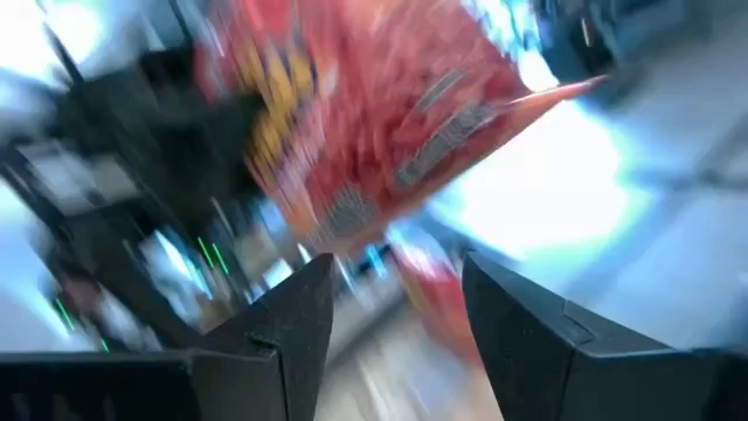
1. How far is the red Maruchan packet at (399, 97) in front of your fingers, counting only the gripper's forward direction? Roughly is fine. Reply in plain English.
Roughly 0.03 meters ahead of the tips.
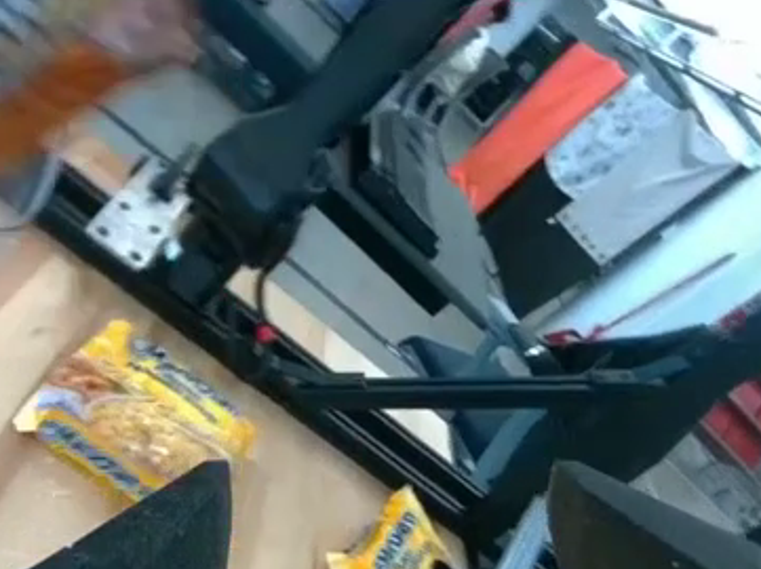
2. How far is the yellow Maruchan Creamy Chicken packet at (125, 414) in front of your fingers, counting only the gripper's forward direction? Roughly is fine. Reply in plain English.
Roughly 0.27 meters ahead of the tips.
